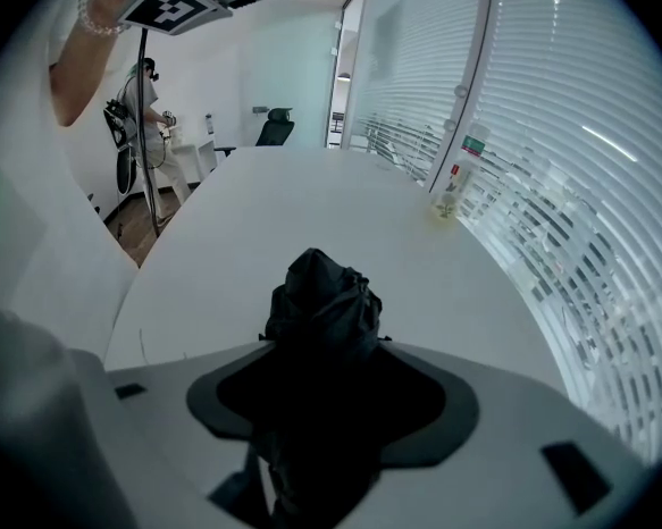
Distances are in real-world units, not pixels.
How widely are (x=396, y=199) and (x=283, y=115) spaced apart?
1.73 meters

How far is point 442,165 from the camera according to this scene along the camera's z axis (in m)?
0.37

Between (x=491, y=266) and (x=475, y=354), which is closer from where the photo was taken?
(x=475, y=354)

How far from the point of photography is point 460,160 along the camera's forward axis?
0.24 metres

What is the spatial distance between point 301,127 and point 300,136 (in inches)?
4.55

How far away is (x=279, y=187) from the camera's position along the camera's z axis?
1.080 feet

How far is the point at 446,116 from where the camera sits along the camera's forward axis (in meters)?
0.34

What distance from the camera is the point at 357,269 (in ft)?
0.67

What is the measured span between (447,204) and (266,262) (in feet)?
1.14

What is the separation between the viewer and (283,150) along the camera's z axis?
54.7cm

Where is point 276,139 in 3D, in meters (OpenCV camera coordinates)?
(-0.532, -1.188, 1.373)

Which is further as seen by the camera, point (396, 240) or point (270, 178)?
point (270, 178)

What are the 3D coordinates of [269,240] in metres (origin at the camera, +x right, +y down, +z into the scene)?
(-0.083, -0.033, 0.223)

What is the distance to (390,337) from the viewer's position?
15.0 cm

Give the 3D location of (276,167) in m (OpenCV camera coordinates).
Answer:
(-0.149, -0.260, 0.413)

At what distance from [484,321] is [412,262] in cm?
12.6

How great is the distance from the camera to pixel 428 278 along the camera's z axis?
0.21 metres

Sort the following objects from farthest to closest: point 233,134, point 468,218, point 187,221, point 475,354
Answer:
point 233,134
point 468,218
point 187,221
point 475,354

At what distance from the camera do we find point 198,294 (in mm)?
157

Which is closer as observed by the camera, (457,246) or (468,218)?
(457,246)

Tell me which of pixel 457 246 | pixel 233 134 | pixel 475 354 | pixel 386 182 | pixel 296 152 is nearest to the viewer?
pixel 475 354

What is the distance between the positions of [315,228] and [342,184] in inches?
7.46

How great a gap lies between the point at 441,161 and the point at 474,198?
137mm
